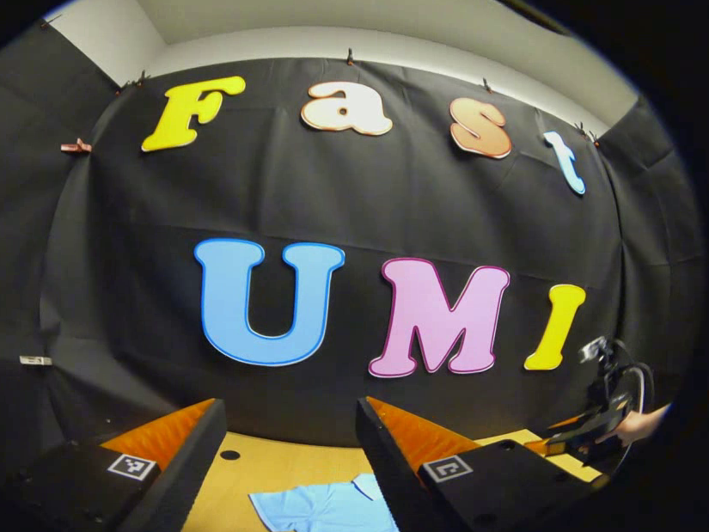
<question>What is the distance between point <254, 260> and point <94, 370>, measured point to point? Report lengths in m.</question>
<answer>They're about 0.598 metres apart.</answer>
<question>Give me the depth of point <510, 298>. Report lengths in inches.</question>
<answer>I'd estimate 24.9 inches.</answer>
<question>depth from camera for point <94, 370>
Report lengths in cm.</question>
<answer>Roughly 45.0 centimetres.</answer>
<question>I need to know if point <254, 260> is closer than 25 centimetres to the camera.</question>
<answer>no</answer>
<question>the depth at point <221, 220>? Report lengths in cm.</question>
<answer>I'd estimate 55.6 centimetres.</answer>
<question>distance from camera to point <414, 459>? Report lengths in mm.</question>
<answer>About 79 millimetres from the camera.</answer>
